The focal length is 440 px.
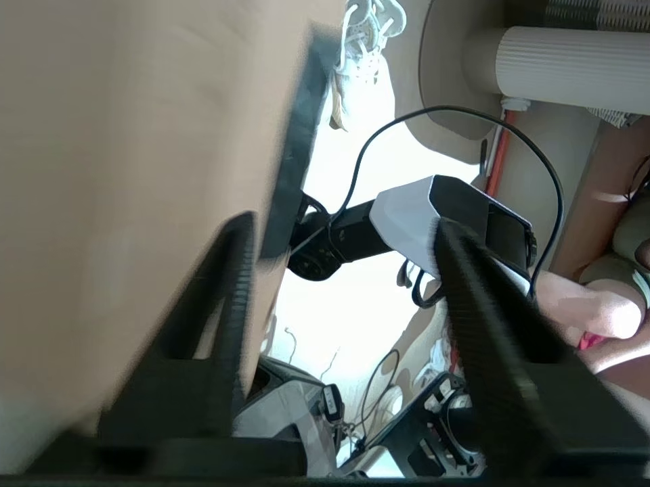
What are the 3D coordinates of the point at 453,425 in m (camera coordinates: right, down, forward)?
(0.219, 0.311, 0.750)

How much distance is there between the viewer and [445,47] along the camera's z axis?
3.522ft

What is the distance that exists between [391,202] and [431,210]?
0.042m

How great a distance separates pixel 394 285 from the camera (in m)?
1.423

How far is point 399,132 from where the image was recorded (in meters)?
1.102

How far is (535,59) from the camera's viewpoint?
1.060m

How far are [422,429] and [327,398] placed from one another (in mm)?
172

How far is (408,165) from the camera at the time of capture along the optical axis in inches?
47.30

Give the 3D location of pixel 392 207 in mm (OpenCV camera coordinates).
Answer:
(60, -33, 399)

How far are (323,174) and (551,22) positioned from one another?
28.69 inches

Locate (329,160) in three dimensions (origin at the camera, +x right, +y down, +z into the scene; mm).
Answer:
(8, -178, 944)

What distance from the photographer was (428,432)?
0.763 metres

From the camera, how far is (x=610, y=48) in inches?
37.41

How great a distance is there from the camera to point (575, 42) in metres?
0.991

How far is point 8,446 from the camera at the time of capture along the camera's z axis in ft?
1.908
